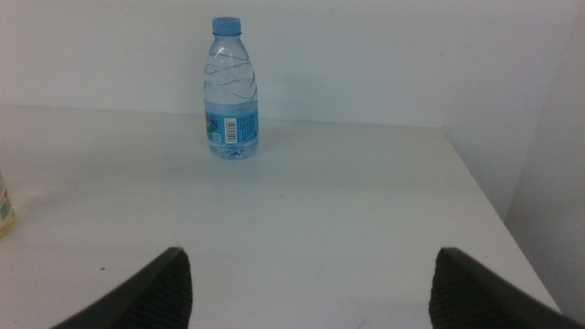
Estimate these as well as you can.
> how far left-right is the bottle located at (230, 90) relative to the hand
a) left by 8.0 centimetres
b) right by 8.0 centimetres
a
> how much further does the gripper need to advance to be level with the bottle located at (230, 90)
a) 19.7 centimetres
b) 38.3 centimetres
b
